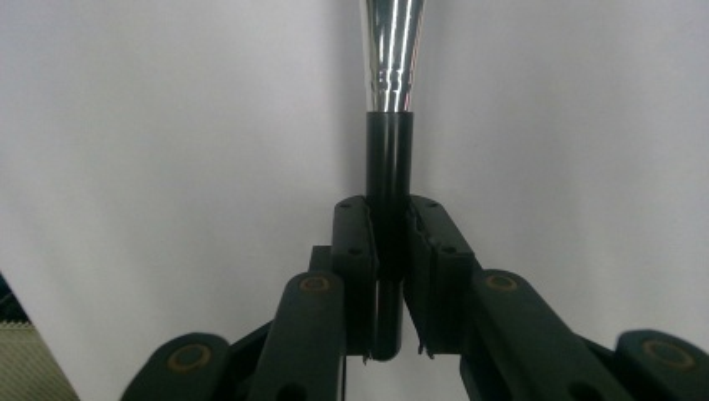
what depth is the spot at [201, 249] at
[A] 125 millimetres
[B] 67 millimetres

A

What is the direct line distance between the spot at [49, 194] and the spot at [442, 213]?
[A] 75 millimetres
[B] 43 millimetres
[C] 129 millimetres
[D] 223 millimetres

C

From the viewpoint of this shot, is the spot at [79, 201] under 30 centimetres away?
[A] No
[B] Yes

B

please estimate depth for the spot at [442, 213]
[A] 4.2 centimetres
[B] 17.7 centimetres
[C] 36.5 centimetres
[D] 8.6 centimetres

D

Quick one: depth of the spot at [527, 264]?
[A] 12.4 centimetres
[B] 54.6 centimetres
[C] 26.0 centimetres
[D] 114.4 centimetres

A

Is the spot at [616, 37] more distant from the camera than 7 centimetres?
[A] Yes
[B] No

A

